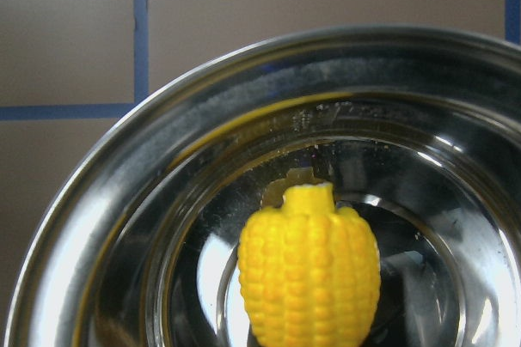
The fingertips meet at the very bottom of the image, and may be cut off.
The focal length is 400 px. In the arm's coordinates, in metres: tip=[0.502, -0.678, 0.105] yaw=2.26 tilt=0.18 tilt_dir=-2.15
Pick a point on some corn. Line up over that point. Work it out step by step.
Corn: at (310, 264)
Going straight down, the gripper lands at: (306, 344)
Gap right in the image ≈ 0.002 m
Gap up in the image ≈ 0.034 m
Image right, in the arm's axes = (cos(yaw), sin(yaw)) = (cos(2.26), sin(2.26)) = (-0.636, 0.772)
Image up, in the arm's axes = (-sin(yaw), cos(yaw)) = (-0.772, -0.636)
Move = gap right × image right + gap up × image up = 0.002 × (-0.636, 0.772) + 0.034 × (-0.772, -0.636) = (-0.028, -0.020) m
Goal = tip + move = (0.502, -0.678) + (-0.028, -0.020) = (0.474, -0.698) m
Distance to move = √((-0.028)² + (-0.020)²) = 0.034 m
Lined up already (within 0.02 m)? 0.034 ≥ 0.02, so no
